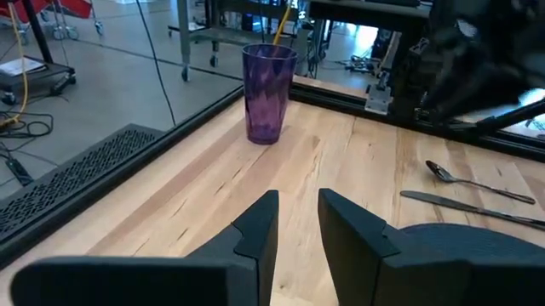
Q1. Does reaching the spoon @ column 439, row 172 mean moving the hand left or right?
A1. right

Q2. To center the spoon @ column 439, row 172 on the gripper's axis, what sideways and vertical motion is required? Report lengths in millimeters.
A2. 265 millimeters right / 128 millimeters down

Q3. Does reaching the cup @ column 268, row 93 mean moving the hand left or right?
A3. left

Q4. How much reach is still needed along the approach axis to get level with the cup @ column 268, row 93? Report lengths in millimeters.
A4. 352 millimeters

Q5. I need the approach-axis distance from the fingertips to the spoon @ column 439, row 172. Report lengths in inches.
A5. 12.9 inches

